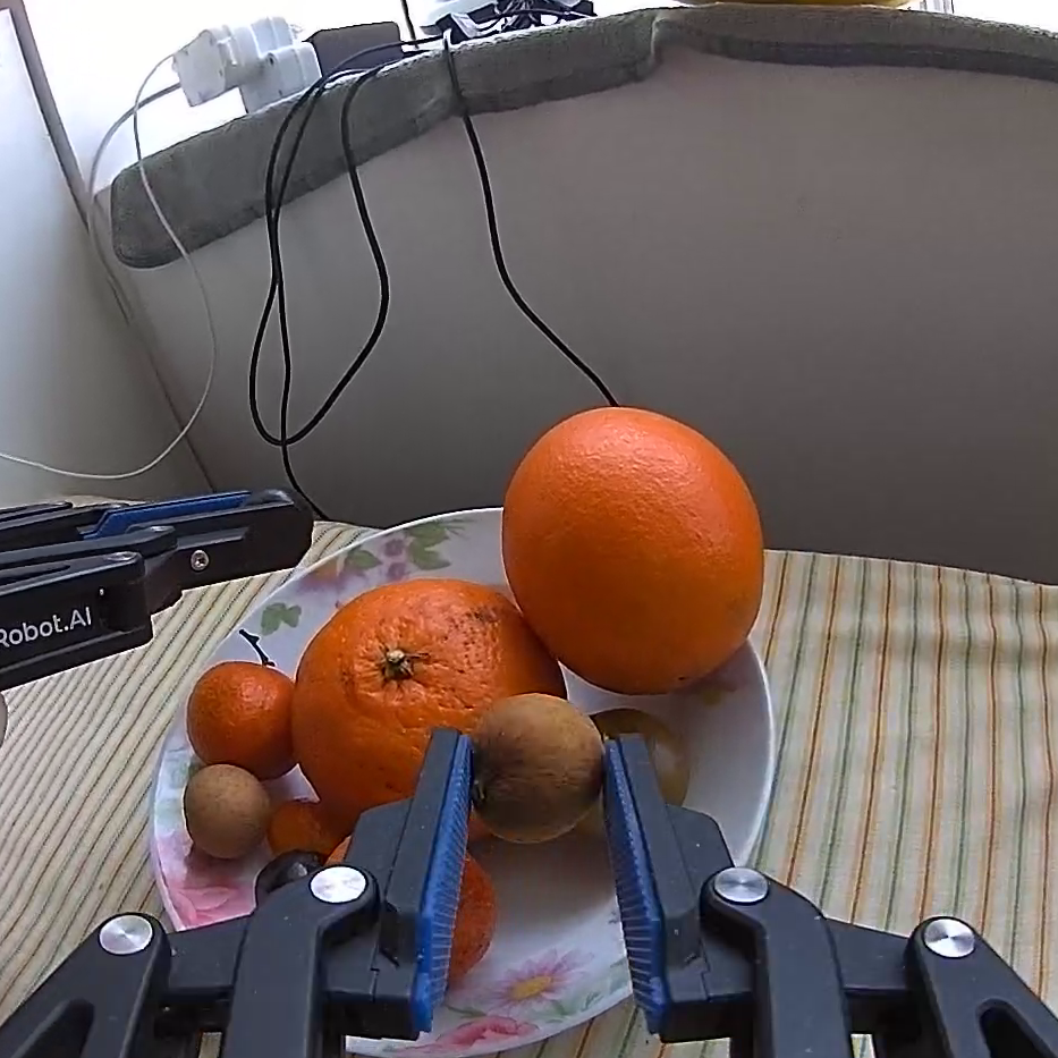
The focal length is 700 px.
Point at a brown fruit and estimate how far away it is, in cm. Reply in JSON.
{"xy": [539, 758], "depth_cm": 11.6}
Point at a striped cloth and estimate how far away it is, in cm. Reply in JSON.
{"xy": [1043, 809], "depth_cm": 14.7}
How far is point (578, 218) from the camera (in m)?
0.32
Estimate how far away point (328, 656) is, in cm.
16.7
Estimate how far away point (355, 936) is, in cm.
7.3
